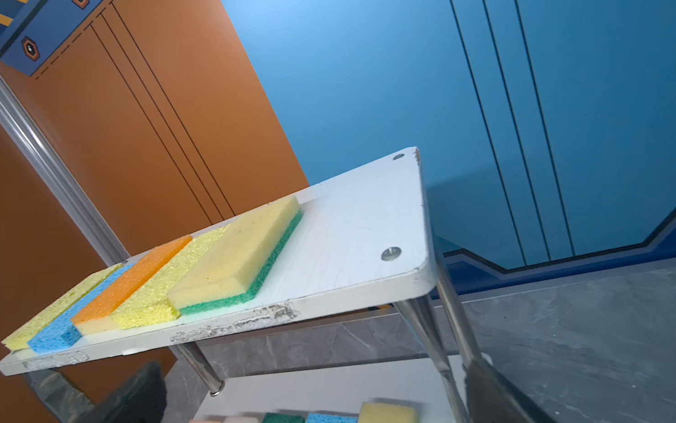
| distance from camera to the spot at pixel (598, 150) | 483 millimeters |
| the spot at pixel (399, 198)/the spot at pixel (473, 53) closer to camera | the spot at pixel (399, 198) |
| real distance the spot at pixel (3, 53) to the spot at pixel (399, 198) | 949 millimeters |
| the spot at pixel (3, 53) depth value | 623 millimeters |
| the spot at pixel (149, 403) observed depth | 84 millimeters |
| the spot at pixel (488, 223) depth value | 572 millimeters |
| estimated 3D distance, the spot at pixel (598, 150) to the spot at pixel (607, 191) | 67 millimeters |
